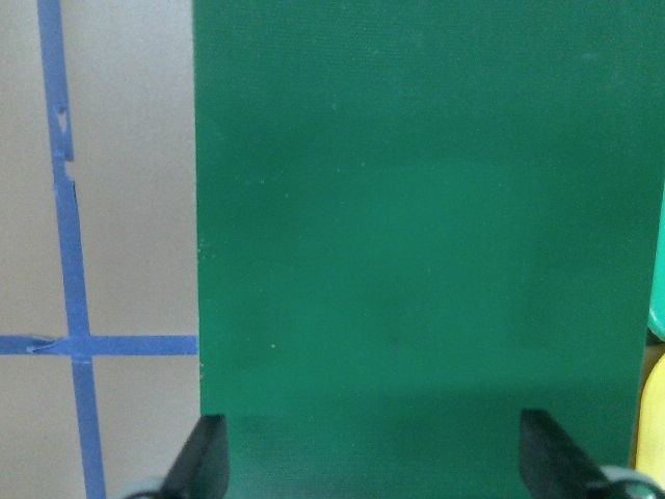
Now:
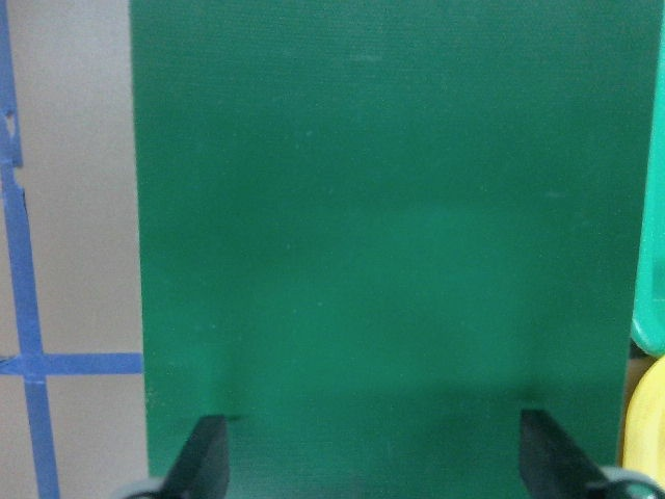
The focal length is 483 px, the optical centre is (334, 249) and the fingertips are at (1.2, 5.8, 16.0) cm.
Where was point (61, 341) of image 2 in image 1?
[107, 324]
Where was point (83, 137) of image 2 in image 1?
[131, 133]
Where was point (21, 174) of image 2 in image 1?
[71, 166]
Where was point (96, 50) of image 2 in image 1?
[143, 51]
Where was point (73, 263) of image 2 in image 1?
[119, 251]
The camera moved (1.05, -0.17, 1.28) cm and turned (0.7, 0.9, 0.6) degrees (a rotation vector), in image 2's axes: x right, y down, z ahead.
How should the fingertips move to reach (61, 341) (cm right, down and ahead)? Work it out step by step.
Same point in image 1: (107, 324)
Lens distortion: small
Without the rotation = (107, 324) rotated by (-0.7, -0.9, -0.6) degrees = (98, 333)
Shift in x = 98 - 61 = 37 px
Pixels from centre = 98 - 334 = -236 px
Depth = (focal length * move right - pixels from centre * move ahead) / shift = (483 * 1.05 - (-236) * 1.28) / 37 = (507.15 - (-302.08)) / 37 = 809.23 / 37 = 21.9 cm
Right of the camera = (x - centre x) * depth / focal length = (61 - 334) * 21.9 / 483 = -12.4 cm
Down from the camera = (y - centre y) * depth / focal length = (341 - 249) * 21.9 / 483 = 4.2 cm
From the fingertips = (right, down, depth) - fingertips = (-12.4, 4.2, 21.9) - (1.2, 5.8, 16.0) = (-13.6, -1.6, 5.9) cm
If I closed now, would that point be between the fingertips? no
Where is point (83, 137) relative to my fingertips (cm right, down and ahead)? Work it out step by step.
Same point in image 1: (131, 133)
Lens distortion: small
Without the rotation = (131, 133) rotated by (-0.7, -0.9, -0.6) degrees = (121, 141)
Shift in x = 121 - 83 = 38 px
Pixels from centre = 121 - 334 = -213 px
Depth = (focal length * move right - pixels from centre * move ahead) / shift = (483 * 1.05 - (-213) * 1.28) / 38 = (507.15 - (-272.64)) / 38 = 779.79 / 38 = 20.5 cm
Right of the camera = (x - centre x) * depth / focal length = (83 - 334) * 20.5 / 483 = -10.7 cm
Down from the camera = (y - centre y) * depth / focal length = (137 - 249) * 20.5 / 483 = -4.8 cm
From the fingertips = (right, down, depth) - fingertips = (-10.7, -4.8, 20.5) - (1.2, 5.8, 16.0) = (-11.9, -10.6, 4.5) cm
If I closed now, would that point be between the fingertips? no
